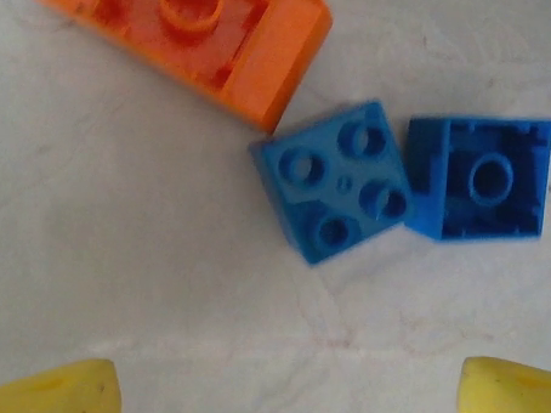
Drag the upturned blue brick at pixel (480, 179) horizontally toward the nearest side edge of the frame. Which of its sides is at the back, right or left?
Left
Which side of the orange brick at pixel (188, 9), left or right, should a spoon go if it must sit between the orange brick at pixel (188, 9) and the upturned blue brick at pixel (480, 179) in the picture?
Right
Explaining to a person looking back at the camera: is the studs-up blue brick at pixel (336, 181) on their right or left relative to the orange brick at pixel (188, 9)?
Left
